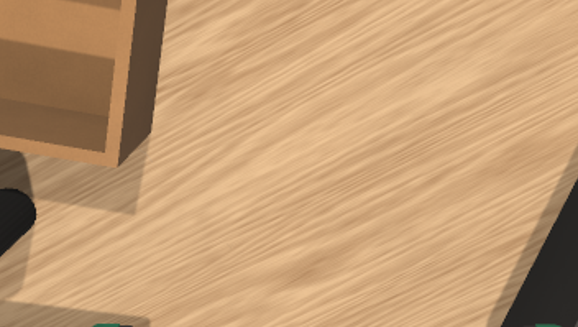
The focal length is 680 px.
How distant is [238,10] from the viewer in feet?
0.74

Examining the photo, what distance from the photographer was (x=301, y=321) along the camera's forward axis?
26.2cm

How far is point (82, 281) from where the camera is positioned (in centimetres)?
26.2

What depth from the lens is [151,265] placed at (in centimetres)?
25.8
